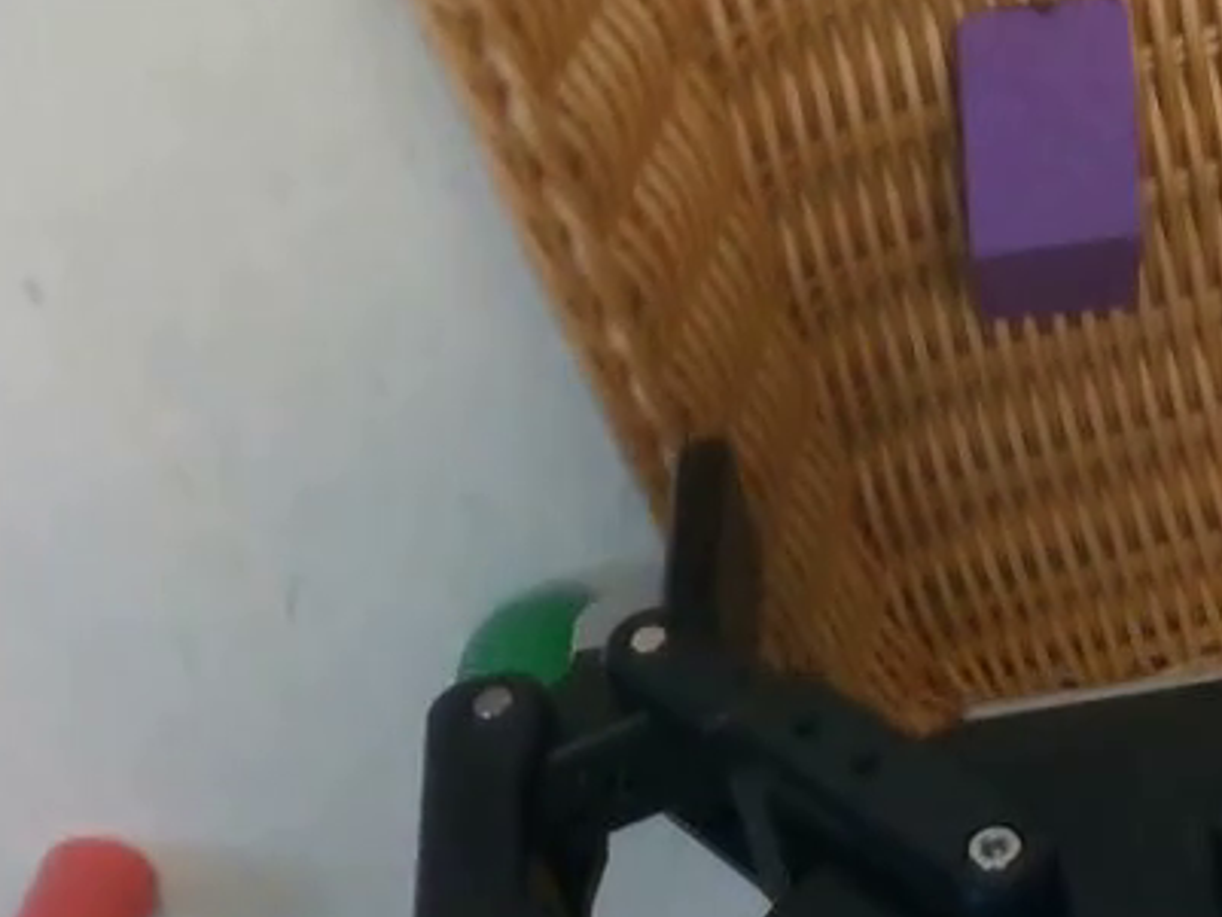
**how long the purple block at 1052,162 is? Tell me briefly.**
That's around 2.2 in.

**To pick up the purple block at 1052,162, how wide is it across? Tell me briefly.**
roughly 1.2 in

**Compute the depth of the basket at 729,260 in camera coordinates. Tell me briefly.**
Estimated at 13.4 in.

